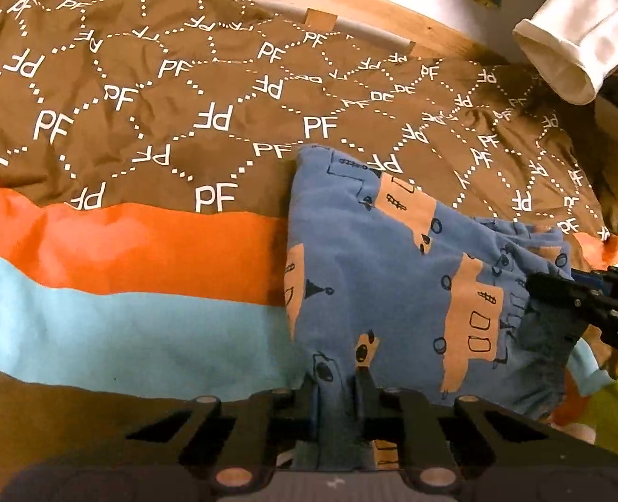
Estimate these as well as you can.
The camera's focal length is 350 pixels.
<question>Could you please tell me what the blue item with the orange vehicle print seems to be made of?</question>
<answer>Soft fabric</answer>
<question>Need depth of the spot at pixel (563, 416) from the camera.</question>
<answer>Maybe 20.7 cm.</answer>
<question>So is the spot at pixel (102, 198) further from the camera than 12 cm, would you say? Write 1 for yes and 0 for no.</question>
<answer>1</answer>
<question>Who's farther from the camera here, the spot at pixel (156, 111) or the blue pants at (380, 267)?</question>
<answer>It's the spot at pixel (156, 111).</answer>
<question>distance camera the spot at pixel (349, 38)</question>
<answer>The depth is 47.3 cm.</answer>
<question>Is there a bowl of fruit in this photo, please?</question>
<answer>No, there is no bowl of fruit in view.</answer>
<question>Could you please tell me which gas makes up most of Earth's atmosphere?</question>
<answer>Nitrogen</answer>
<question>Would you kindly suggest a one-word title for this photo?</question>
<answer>Laundry</answer>
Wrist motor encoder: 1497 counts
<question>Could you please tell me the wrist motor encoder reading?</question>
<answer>1497 counts</answer>
